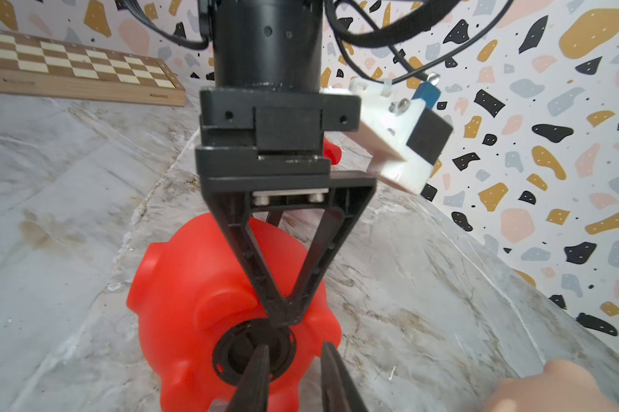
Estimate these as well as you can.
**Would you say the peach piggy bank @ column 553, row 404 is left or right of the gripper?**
right

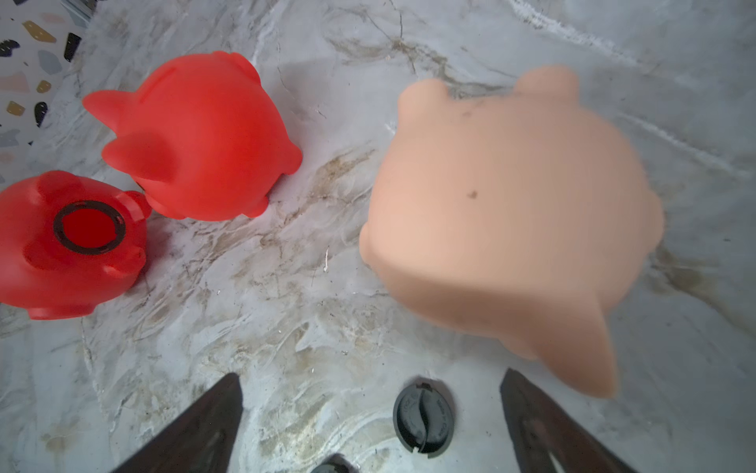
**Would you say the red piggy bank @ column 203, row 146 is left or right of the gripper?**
left

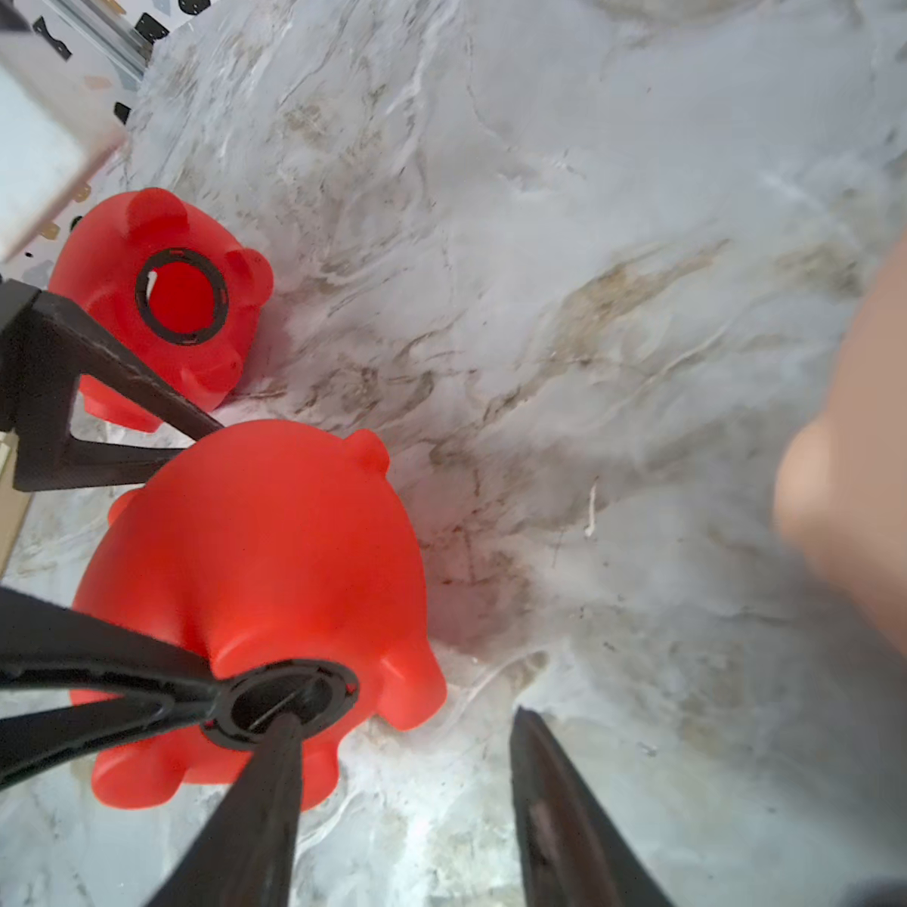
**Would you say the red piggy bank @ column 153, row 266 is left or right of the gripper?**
left

